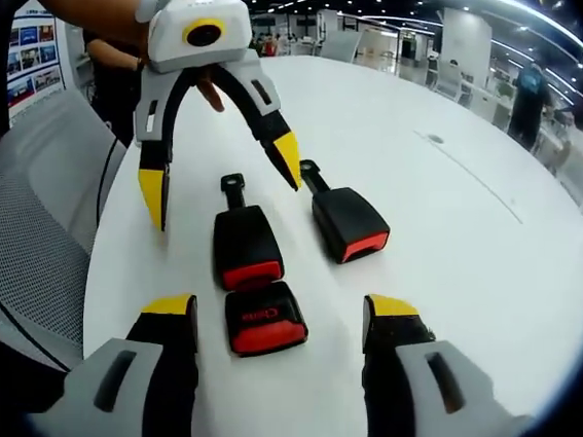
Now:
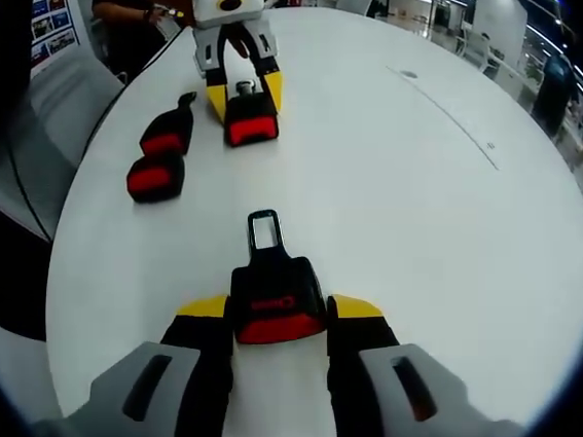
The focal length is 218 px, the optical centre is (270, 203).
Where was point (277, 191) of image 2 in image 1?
hidden
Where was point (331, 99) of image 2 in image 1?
[393, 190]
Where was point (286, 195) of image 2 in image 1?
hidden
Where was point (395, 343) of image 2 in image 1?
on the gripper
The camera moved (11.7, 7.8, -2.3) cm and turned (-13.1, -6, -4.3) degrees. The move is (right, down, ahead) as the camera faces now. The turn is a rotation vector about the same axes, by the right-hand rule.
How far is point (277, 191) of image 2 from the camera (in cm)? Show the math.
In image 1: hidden, so can't triangulate
Depth by eye ≈ 17.9 cm
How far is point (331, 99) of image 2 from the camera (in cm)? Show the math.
In image 1: (393, 190)
Lens distortion: too large to triangulate
Depth by eye ≈ 26.0 cm
